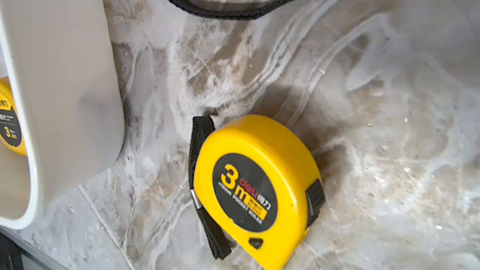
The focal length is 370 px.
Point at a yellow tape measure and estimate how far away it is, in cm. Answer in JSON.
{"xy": [255, 173], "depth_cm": 15.1}
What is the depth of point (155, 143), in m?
0.225
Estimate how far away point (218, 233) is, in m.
0.198
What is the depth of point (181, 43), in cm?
19.5
